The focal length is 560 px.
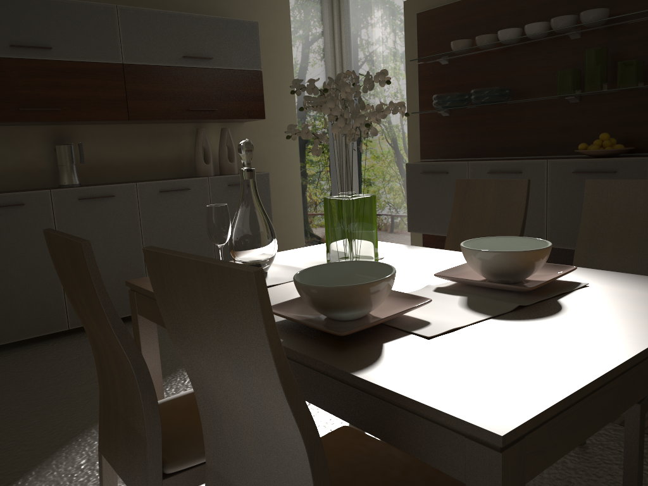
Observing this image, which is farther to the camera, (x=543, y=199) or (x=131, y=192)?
(x=131, y=192)

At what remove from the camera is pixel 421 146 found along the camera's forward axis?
15.9ft

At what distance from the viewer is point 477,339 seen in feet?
3.62

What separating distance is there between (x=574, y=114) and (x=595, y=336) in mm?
3097

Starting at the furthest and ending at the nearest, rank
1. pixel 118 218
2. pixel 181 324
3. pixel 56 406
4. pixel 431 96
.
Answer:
pixel 431 96, pixel 118 218, pixel 56 406, pixel 181 324

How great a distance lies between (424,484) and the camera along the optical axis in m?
1.16

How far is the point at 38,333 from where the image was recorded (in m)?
3.76

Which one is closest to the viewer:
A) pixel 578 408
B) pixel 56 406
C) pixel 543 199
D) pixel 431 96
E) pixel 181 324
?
pixel 578 408

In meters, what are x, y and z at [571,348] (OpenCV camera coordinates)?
(0.45, 0.19, 1.03)

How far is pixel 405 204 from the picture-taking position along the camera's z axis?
17.4 feet

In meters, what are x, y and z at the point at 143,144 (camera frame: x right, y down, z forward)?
(-1.42, -0.78, 4.43)

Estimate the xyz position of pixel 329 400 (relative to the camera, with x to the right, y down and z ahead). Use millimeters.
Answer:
(10, 292, 1044)

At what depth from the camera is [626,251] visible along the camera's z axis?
6.25ft

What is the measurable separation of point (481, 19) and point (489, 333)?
369 centimetres

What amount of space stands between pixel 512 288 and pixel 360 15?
183 inches

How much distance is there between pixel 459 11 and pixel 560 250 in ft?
6.50

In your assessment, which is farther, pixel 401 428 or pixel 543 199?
pixel 543 199

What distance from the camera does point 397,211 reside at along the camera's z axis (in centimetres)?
539

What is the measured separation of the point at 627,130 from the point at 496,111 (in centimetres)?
97

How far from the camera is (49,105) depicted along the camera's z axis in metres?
3.67

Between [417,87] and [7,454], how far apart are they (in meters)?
3.96

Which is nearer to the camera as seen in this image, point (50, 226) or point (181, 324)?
point (181, 324)

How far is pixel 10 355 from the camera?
3.55m
